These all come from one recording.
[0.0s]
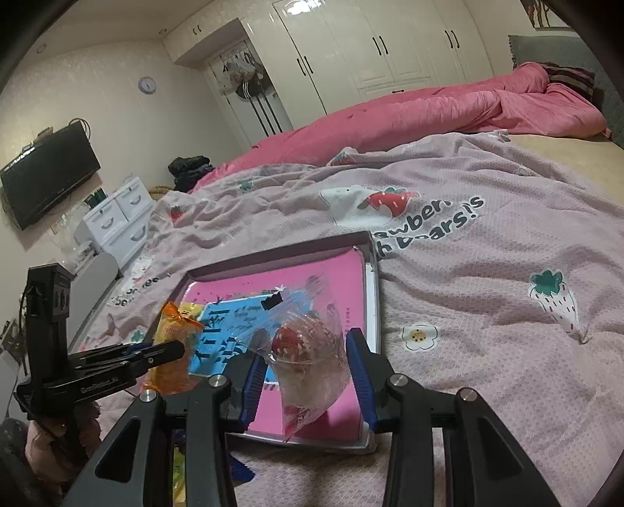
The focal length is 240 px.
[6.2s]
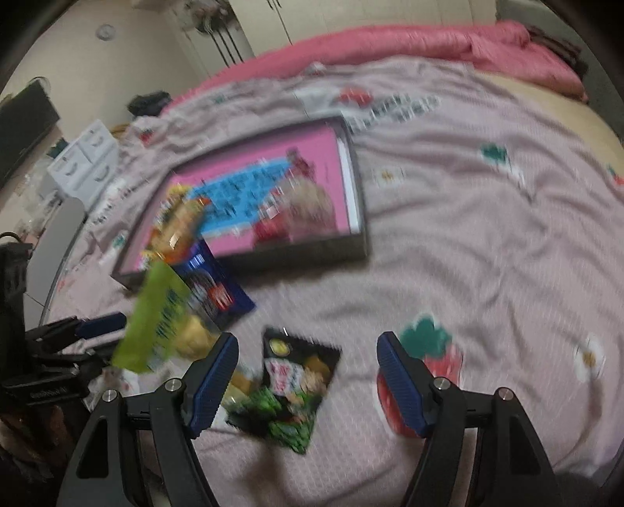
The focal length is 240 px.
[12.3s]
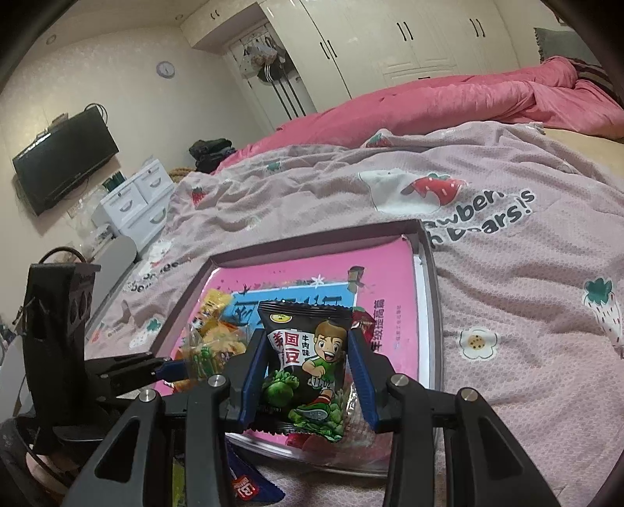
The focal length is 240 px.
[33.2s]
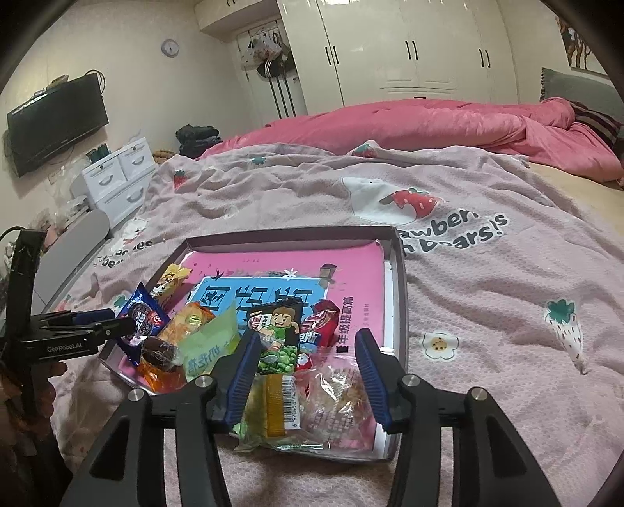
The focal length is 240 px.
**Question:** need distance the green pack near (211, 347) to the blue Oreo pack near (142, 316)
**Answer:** Just about 4.6 inches.

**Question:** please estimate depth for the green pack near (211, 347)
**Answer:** Roughly 6.3 inches.

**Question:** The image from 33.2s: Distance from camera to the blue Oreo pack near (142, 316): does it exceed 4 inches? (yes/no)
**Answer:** Yes

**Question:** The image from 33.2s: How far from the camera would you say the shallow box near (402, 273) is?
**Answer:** That's 7.9 inches.

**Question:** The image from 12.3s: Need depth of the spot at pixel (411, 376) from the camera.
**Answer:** Roughly 5.8 inches from the viewpoint.

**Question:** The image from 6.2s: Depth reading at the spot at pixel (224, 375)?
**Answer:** About 3.6 inches from the camera.

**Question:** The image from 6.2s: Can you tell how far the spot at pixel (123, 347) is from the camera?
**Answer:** Roughly 4.0 inches from the viewpoint.

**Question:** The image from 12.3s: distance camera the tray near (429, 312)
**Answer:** I'd estimate 6.8 inches.

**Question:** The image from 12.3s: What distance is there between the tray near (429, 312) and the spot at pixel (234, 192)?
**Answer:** My estimate is 20.7 inches.

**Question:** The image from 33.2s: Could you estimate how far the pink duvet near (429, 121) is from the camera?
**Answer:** About 20.0 inches from the camera.

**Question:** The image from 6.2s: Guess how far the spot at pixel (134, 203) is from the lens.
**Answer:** Looks like 13.5 inches.

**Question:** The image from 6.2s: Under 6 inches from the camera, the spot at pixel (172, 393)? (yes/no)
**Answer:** Yes

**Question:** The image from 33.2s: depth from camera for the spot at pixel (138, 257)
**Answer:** Looks like 14.1 inches.

